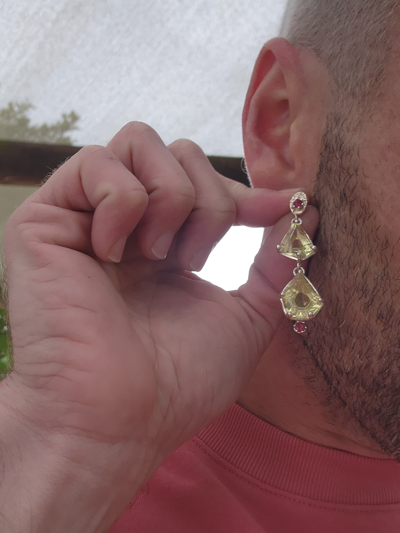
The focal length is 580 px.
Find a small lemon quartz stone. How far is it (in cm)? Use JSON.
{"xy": [296, 243], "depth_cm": 22.7}
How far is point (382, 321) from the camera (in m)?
0.231
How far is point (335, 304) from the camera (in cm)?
24.2
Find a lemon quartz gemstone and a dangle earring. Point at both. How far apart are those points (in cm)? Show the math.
Lemon quartz gemstone: at (301, 298), depth: about 22.7 cm
Dangle earring: at (301, 285), depth: about 22.7 cm
Difference in the image plane: about 0.5 cm
Depth difference = 22.7 - 22.7 = 0.0 cm
Distance = sqrt(difference in the image plane^2 + depth difference^2) = sqrt(0.5^2 + 0.0^2) = 0.5 cm
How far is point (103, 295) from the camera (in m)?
0.209
